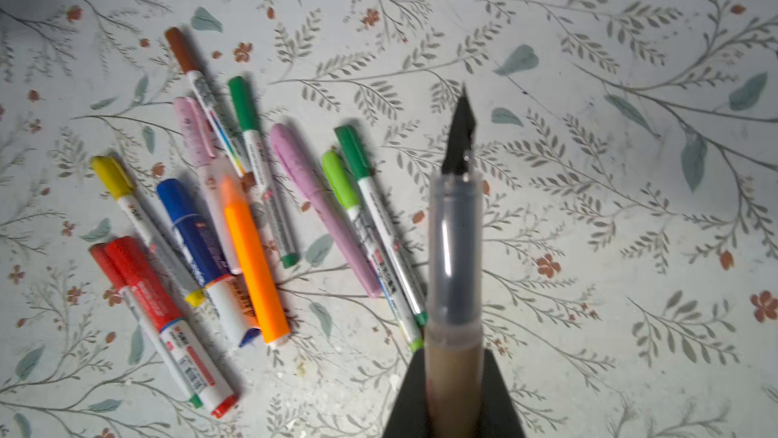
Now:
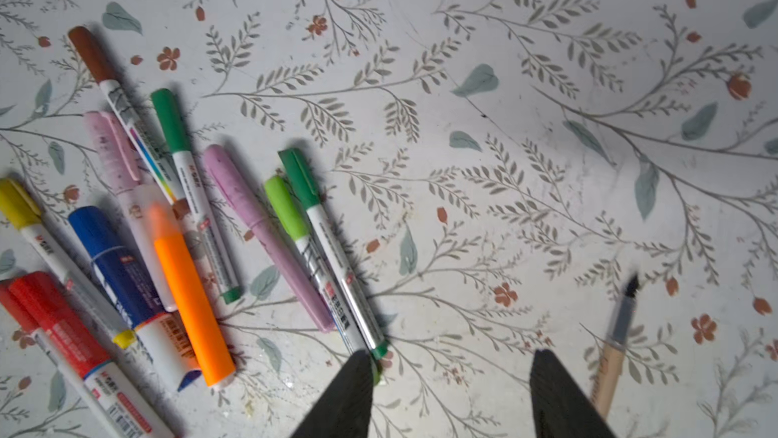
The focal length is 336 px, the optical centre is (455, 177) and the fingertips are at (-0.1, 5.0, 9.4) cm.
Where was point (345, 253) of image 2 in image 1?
[393, 223]
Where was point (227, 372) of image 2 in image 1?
[283, 333]
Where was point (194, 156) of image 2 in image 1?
[261, 136]
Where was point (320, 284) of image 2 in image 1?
[369, 251]
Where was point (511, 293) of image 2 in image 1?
[555, 264]
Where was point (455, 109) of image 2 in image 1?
[496, 88]
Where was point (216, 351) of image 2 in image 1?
[273, 313]
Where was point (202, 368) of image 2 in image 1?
[261, 327]
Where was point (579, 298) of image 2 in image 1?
[626, 270]
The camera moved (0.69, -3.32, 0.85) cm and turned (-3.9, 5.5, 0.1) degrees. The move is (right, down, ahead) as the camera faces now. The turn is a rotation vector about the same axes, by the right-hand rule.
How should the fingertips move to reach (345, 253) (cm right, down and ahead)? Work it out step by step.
Match in image 1: (393, 223)
Lens distortion: small
Corrected for the turn = (393, 223) rotated by (3.9, -5.5, -0.1) degrees = (360, 201)
Shift in y = 201 - 253 = -52 px
Pixels from centre = 201 - 177 = 24 px
Depth = (focal length * move down - pixels from centre * move ahead) / shift = (336 * (-3.32) - 24 * 0.85) / (-52) = (-1115.52 - 20.4) / (-52) = -1135.92 / (-52) = 21.8 cm
Right of the camera ~ -7.2 cm
Down from the camera ~ 4.6 cm
Offset = (right, down, depth) - fingertips = (-7.2, 4.6, 21.8) - (-0.1, 5.0, 9.4) = (-7.1, -0.4, 12.4) cm
Between the fingers? no
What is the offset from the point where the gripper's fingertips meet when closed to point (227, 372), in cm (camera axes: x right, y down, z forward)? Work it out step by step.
Match in image 1: (283, 333)
Lens distortion: small
Corrected for the turn = (283, 333) rotated by (3.9, -5.5, -0.1) degrees = (246, 314)
Shift in y = 314 - 372 = -58 px
Pixels from centre = 314 - 177 = 137 px
Depth = (focal length * move down - pixels from centre * move ahead) / shift = (336 * (-3.32) - 137 * 0.85) / (-58) = (-1115.52 - 116.45) / (-58) = -1231.97 / (-58) = 21.2 cm
Right of the camera ~ -14.4 cm
Down from the camera ~ 11.6 cm
Offset = (right, down, depth) - fingertips = (-14.4, 11.6, 21.2) - (-0.1, 5.0, 9.4) = (-14.3, 6.6, 11.8) cm
Between the fingers? no
